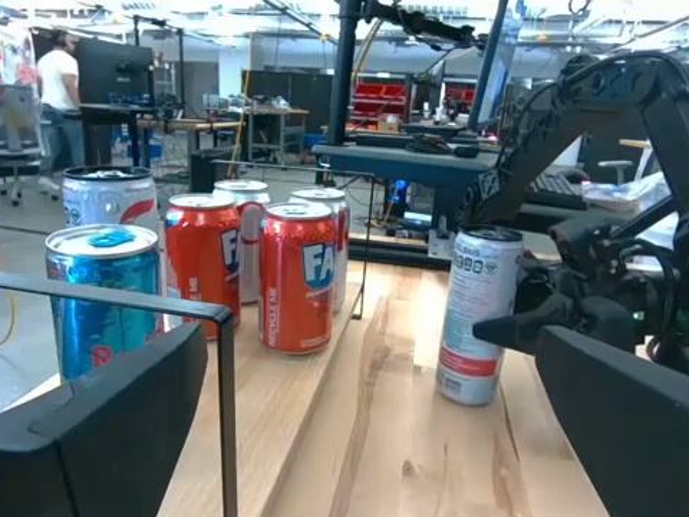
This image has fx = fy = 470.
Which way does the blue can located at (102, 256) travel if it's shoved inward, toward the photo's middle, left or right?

right

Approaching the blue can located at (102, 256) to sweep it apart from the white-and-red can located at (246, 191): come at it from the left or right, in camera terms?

right

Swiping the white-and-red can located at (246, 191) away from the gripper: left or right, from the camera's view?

left

